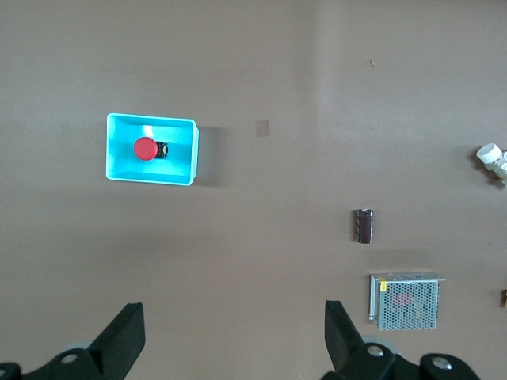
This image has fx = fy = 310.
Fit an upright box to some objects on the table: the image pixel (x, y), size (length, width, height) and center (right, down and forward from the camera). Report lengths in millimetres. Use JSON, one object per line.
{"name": "black cylindrical capacitor", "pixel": [364, 217], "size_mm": [61, 25, 24], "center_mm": [208, 68, 581]}
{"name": "metal power supply", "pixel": [406, 300], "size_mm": [129, 106, 36], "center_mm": [293, 215, 594]}

